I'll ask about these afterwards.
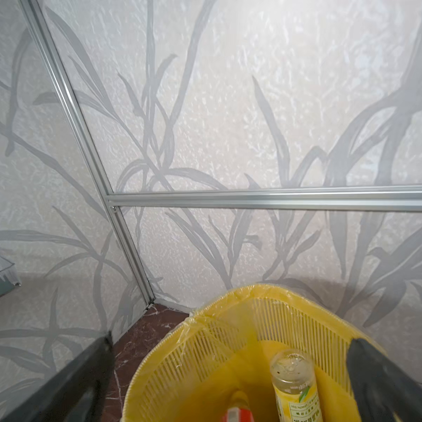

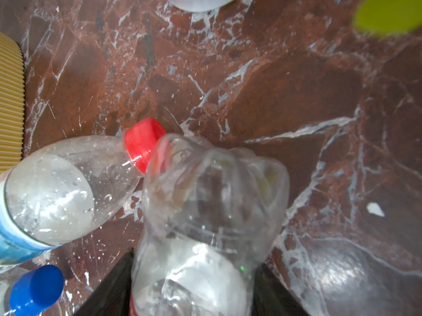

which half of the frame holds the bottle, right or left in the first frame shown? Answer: right
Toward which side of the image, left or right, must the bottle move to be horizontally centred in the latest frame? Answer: right
